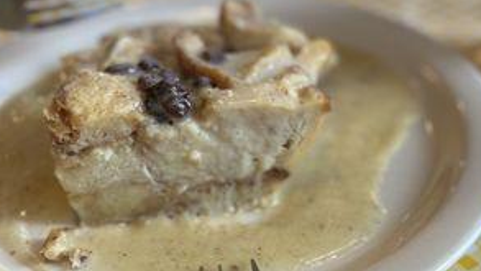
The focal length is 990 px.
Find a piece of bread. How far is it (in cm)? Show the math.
Location: (186, 115)
Opposite edges: (54, 161), (334, 63)
Apparent span = √((334 − 54)² + (161 − 63)²) = 297 px
True span ≈ 11.7 cm
Distance from the camera = focal length × true span / apparent span = 990 × 11.7 / 297 = 39.0 cm
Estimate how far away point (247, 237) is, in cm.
38.4
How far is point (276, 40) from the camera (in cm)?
43.4
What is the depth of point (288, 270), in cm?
36.7
